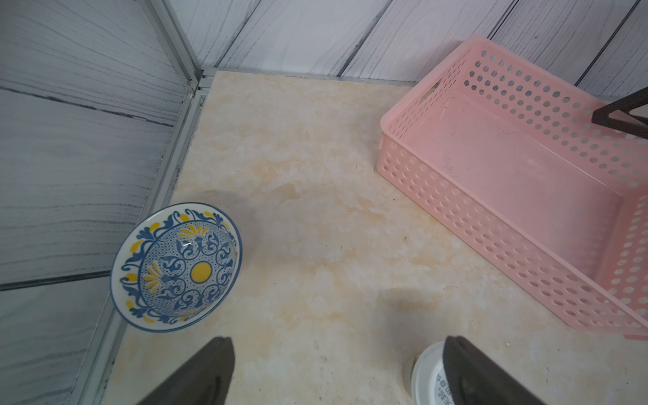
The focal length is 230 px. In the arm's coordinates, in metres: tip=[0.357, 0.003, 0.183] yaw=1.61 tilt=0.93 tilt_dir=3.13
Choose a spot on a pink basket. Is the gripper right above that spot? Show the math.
Pink basket: pixel (496, 151)
Spot straight below the gripper: (321, 335)
Error right in the picture ~ 0.275 m
Error up in the picture ~ 0.245 m
Picture right, in the arm's axes = (cos(yaw), sin(yaw)) = (cos(1.61), sin(1.61)) = (-0.039, 0.999)
Picture up, in the arm's axes = (-sin(yaw), cos(yaw)) = (-0.999, -0.039)
Move = error right * picture right + error up * picture up = 0.275 * (-0.039, 0.999) + 0.245 * (-0.999, -0.039) = (-0.255, 0.265) m
Target = tip + move = (0.357, 0.003) + (-0.255, 0.265) = (0.102, 0.268) m
Length of the move = sqrt((-0.255)**2 + 0.265**2) = 0.368 m
Lined up (within 0.02 m)? 0.368 >= 0.02, so no
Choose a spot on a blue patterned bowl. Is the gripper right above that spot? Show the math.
Blue patterned bowl: pixel (176, 266)
Spot straight below the gripper: (321, 335)
Error right in the picture ~ -0.167 m
Error up in the picture ~ 0.067 m
Picture right, in the arm's axes = (cos(yaw), sin(yaw)) = (cos(1.61), sin(1.61)) = (-0.039, 0.999)
Picture up, in the arm's axes = (-sin(yaw), cos(yaw)) = (-0.999, -0.039)
Move = error right * picture right + error up * picture up = -0.167 * (-0.039, 0.999) + 0.067 * (-0.999, -0.039) = (-0.060, -0.169) m
Target = tip + move = (0.357, 0.003) + (-0.060, -0.169) = (0.297, -0.166) m
Length of the move = sqrt((-0.060)**2 + (-0.169)**2) = 0.179 m
Lined up (within 0.02 m)? 0.179 >= 0.02, so no
